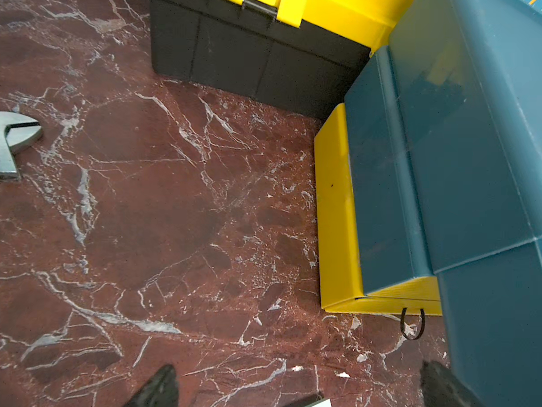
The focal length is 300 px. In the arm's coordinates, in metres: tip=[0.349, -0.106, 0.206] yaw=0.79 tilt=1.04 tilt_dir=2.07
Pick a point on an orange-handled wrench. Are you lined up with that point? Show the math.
Orange-handled wrench: pixel (5, 132)
Where the gripper would land if lowered vertically: (196, 378)
Error right in the image ≈ -0.182 m
Error up in the image ≈ 0.166 m
Image right, in the arm's axes = (cos(yaw), sin(yaw)) = (cos(0.79), sin(0.79)) = (0.704, 0.710)
Image up, in the arm's axes = (-sin(yaw), cos(yaw)) = (-0.710, 0.704)
Move = error right × image right + error up × image up = -0.182 × (0.704, 0.710) + 0.166 × (-0.710, 0.704) = (-0.246, -0.012) m
Goal = tip + move = (0.349, -0.106) + (-0.246, -0.012) = (0.103, -0.118) m
Distance to move = √((-0.246)² + (-0.012)²) = 0.246 m
Lined up (within 0.02 m)? 0.246 ≥ 0.02, so no
